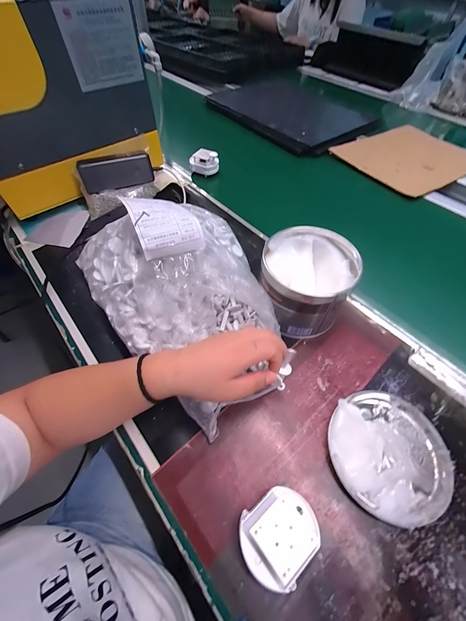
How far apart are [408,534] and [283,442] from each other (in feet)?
0.47

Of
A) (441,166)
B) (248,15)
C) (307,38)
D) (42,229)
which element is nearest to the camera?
(42,229)

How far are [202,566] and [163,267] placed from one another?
0.993 ft

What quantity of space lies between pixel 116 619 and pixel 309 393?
0.28 metres

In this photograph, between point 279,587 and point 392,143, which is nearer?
point 279,587

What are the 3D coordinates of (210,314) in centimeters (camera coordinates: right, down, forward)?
(-3.1, 0.6, 35.7)

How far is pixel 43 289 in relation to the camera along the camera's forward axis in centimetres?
41.9

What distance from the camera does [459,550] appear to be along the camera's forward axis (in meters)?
0.25

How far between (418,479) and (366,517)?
7.5 centimetres

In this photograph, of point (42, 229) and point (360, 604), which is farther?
point (42, 229)

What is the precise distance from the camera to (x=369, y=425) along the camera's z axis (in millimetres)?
292

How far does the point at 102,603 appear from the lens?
0.706 ft

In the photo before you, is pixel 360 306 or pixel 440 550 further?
pixel 360 306

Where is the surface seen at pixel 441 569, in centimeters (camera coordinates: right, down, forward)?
(19.7, 24.4, 24.3)

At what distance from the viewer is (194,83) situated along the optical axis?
1.07 meters

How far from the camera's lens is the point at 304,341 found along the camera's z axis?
0.38 m

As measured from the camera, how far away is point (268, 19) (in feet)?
5.39

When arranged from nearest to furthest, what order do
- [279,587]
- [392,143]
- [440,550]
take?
[279,587] < [440,550] < [392,143]

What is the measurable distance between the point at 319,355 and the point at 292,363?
41 millimetres

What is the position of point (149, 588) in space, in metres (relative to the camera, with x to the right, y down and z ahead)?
(-0.097, 0.324, 0.299)

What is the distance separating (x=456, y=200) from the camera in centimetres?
61.4

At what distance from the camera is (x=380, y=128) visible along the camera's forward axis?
825 millimetres

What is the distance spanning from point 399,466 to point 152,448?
28.0 centimetres
